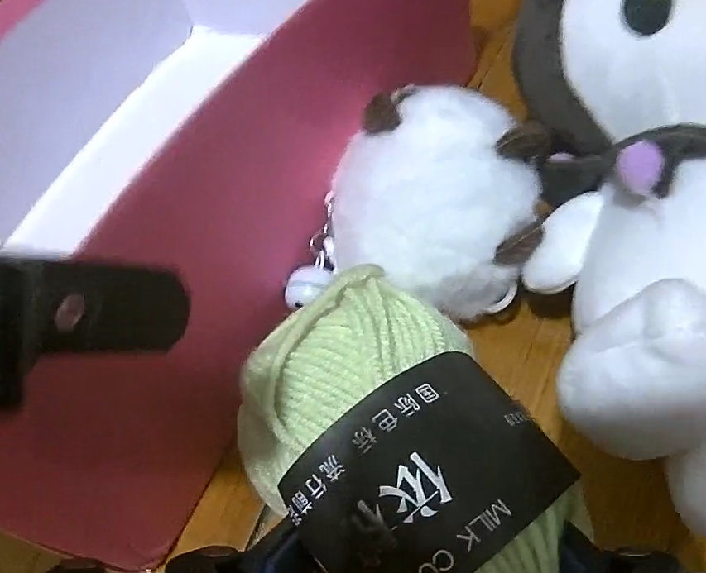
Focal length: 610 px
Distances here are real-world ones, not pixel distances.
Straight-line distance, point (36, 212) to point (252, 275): 20.2 cm.
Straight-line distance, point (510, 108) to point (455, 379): 22.7 cm.
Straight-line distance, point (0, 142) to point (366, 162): 21.9 cm.
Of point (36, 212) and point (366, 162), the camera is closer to point (366, 162).
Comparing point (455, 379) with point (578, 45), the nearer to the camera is point (455, 379).
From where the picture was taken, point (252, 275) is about 20.9 cm away.
